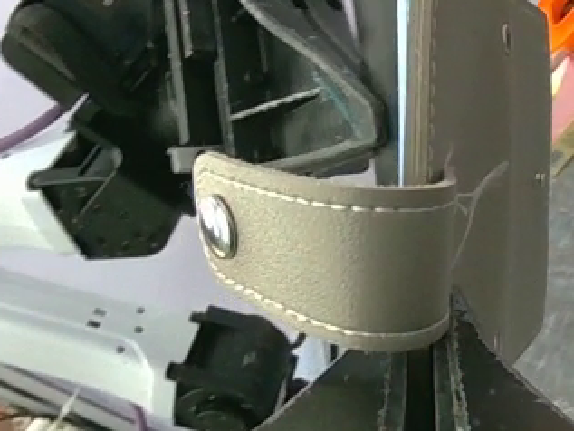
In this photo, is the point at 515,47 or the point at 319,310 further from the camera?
the point at 515,47

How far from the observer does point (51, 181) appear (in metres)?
0.431

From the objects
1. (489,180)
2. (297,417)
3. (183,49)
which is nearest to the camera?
(297,417)

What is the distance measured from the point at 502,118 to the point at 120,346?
452 millimetres

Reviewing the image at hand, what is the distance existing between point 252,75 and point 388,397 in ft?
0.752

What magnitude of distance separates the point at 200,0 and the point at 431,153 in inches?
8.72

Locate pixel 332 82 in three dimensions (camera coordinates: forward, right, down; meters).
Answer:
(0.262, 0.016, -0.044)

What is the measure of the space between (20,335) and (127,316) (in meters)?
0.067

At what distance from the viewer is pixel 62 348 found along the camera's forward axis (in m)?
0.556

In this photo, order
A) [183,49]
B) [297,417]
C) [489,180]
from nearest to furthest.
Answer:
[297,417] < [489,180] < [183,49]

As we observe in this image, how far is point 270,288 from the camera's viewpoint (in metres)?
0.108

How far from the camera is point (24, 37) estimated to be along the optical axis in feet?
1.232

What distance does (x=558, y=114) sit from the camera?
54.1 centimetres

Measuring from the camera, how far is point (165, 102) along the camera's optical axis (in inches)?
15.35

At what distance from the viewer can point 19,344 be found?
0.561 metres

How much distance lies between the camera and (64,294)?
1.885ft

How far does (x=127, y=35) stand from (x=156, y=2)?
0.020 meters

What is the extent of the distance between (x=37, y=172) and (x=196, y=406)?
194 millimetres

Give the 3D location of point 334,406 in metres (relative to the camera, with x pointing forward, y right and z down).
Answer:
(0.089, 0.006, 0.022)

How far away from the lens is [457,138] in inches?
4.62

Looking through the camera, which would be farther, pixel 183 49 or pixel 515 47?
pixel 183 49

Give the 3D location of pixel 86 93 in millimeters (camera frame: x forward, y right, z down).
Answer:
(379, -89, -56)
